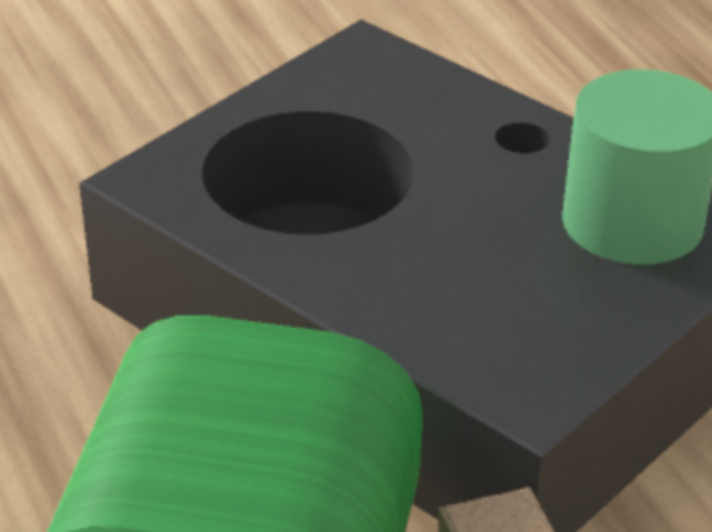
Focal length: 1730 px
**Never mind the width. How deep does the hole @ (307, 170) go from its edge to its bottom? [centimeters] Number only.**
2

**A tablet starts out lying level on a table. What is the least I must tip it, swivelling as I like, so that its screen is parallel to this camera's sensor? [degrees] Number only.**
51

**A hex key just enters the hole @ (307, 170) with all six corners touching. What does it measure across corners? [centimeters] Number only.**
4

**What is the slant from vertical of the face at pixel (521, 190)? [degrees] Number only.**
90

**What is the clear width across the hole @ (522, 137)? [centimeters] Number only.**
1

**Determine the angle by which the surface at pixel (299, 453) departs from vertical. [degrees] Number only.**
83

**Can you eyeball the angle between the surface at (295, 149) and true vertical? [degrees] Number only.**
0

